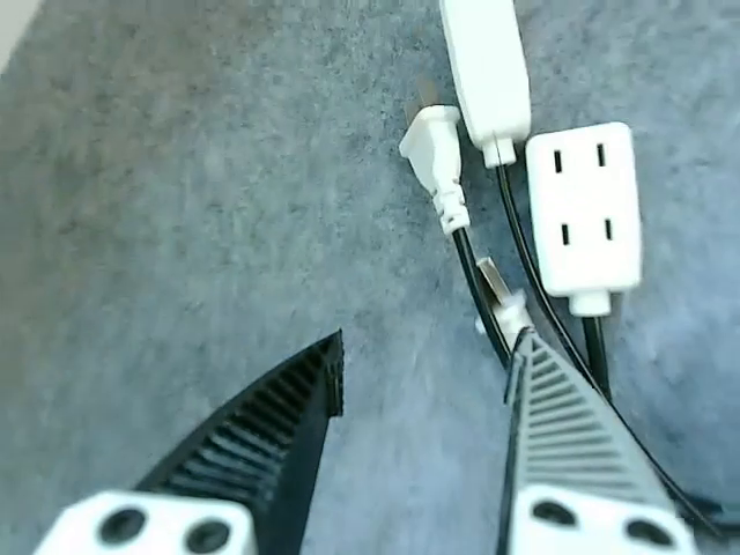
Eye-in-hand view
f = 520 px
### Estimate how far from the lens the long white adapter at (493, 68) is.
Around 15.4 centimetres

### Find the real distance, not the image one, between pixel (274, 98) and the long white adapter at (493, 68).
Around 8.7 centimetres

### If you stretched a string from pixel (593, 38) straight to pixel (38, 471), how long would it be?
Around 29.0 centimetres

